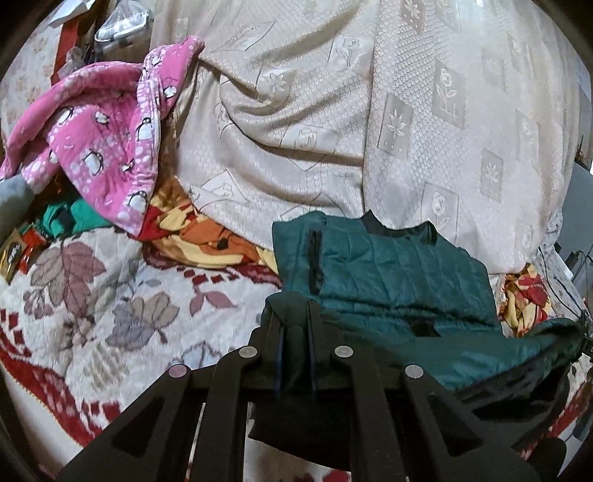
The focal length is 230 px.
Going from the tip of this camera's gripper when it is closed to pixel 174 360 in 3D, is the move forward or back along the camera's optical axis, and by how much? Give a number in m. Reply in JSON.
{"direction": "forward", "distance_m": 0.095}

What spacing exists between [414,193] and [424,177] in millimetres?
49

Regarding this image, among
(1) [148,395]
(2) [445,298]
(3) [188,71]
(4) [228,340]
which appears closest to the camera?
(1) [148,395]

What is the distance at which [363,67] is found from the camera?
385 mm

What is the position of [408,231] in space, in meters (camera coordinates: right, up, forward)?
(0.234, 0.037, 0.438)

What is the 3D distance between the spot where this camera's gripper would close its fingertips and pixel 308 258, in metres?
0.217

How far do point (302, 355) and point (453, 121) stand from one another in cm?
60.7

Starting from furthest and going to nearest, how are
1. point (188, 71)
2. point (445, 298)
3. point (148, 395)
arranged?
point (188, 71)
point (445, 298)
point (148, 395)

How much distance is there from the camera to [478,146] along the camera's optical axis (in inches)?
15.82

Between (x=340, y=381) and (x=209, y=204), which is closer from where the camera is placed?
(x=340, y=381)

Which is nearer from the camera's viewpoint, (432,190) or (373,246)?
(373,246)

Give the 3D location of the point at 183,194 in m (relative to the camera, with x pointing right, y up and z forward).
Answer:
(-0.249, 0.120, 0.447)

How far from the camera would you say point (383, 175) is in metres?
0.415

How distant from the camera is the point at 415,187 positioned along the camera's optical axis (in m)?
0.423

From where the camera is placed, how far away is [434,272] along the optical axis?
13.60 inches

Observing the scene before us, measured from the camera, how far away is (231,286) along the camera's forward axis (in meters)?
0.357

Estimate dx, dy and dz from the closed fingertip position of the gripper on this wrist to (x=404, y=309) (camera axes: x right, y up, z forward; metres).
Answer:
(0.159, -0.053, 0.170)

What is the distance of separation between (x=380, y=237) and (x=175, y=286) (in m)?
0.358

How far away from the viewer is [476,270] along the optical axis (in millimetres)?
365

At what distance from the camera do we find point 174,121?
0.427 m

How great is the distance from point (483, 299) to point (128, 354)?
577mm

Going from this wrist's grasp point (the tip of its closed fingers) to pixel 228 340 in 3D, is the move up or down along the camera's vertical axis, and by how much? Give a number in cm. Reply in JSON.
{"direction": "down", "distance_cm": 8.1}

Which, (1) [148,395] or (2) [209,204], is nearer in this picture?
(1) [148,395]

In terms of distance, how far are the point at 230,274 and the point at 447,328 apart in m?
0.379

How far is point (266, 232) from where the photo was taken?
418 millimetres

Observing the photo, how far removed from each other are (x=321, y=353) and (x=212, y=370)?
0.042m

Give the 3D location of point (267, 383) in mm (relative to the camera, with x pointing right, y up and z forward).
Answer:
(-10, -46, 68)
